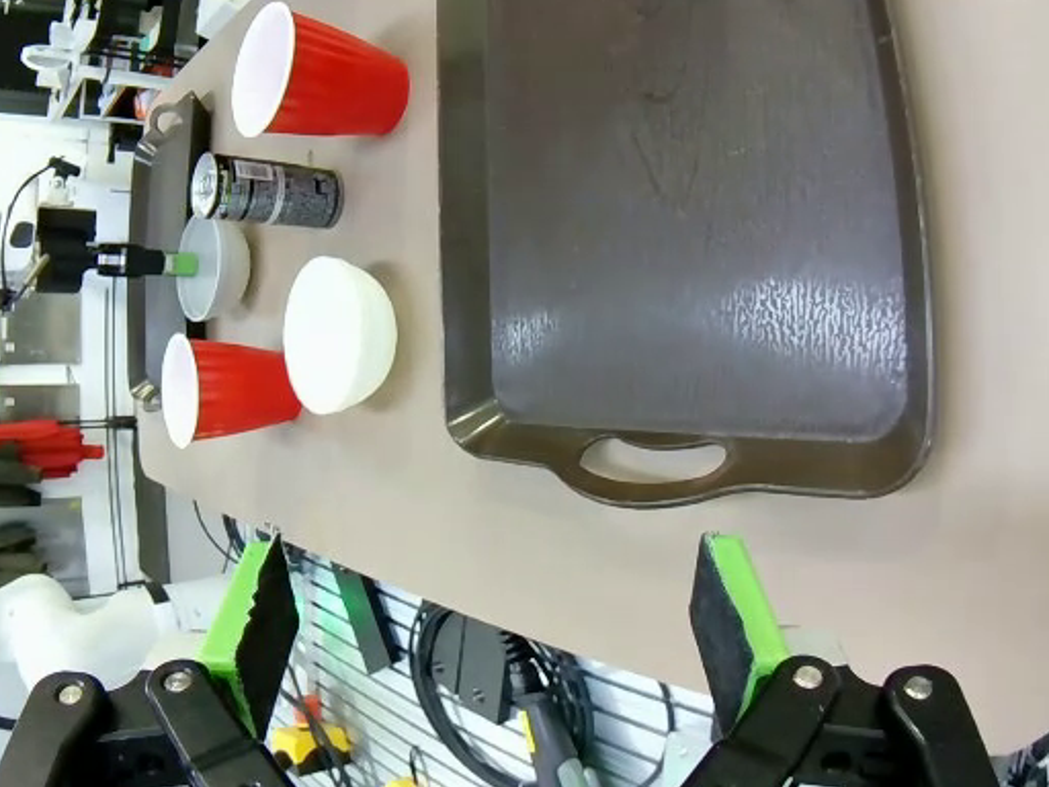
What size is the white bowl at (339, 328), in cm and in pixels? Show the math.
Actual size: about 10.5 cm
Edge pixels: (340, 259), (340, 410)
Size in pixels = 410 - 259 = 151 px
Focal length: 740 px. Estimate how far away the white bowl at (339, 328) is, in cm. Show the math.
Depth = focal length * actual size / size in pixels = 740 * 10.5 / 151 = 51.5 cm
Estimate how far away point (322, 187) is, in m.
0.584
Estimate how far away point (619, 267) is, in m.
0.379
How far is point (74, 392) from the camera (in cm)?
393.1
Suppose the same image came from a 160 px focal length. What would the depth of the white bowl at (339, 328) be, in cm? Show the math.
Depth = focal length * actual size / size in pixels = 160 * 10.5 / 151 = 11.1 cm
